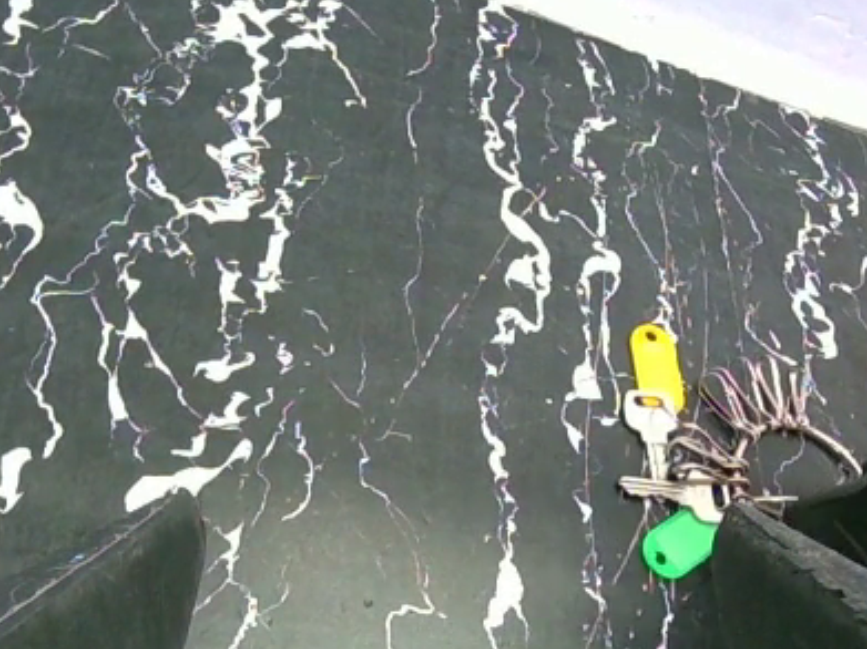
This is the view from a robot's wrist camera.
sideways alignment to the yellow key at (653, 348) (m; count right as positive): +0.090
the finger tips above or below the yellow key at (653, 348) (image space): below
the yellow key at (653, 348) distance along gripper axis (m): 0.205
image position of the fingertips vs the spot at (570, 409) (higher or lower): lower
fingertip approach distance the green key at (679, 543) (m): 0.109
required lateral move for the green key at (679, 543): right
